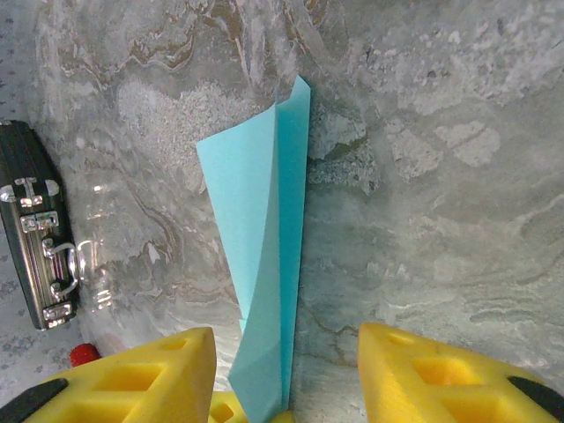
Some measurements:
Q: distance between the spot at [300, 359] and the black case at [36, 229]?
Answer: Close to 45.4 cm.
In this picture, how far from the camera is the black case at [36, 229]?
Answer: Around 46.4 cm.
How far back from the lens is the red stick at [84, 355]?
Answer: Looks like 56.8 cm.
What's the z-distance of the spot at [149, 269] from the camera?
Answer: It's about 30.3 cm away.
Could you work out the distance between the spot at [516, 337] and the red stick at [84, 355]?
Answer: Roughly 65.0 cm in a straight line.
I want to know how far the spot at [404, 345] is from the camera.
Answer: 7.6 cm from the camera.
